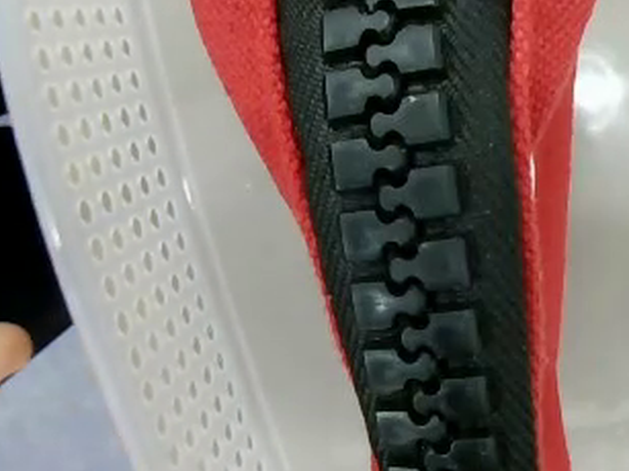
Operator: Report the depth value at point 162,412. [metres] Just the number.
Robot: 0.234
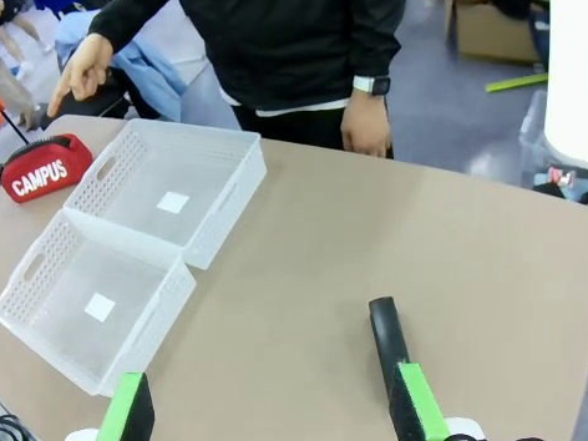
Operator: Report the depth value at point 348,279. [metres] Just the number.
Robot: 0.561
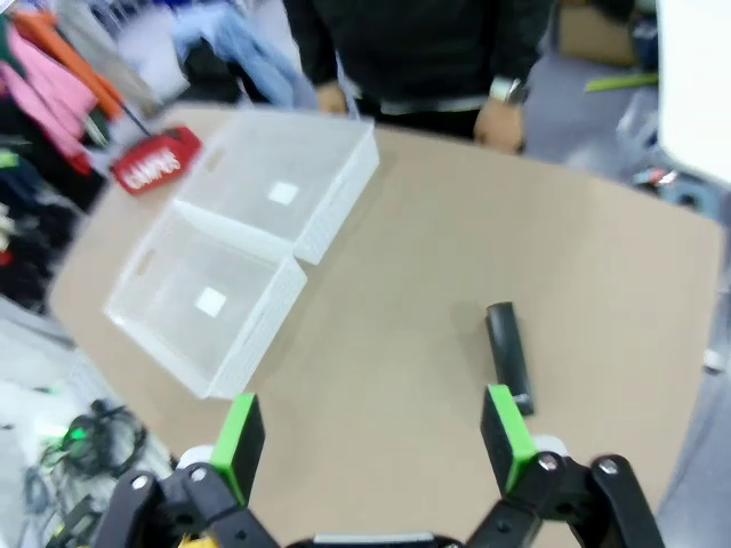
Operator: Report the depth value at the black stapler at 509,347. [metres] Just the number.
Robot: 0.391
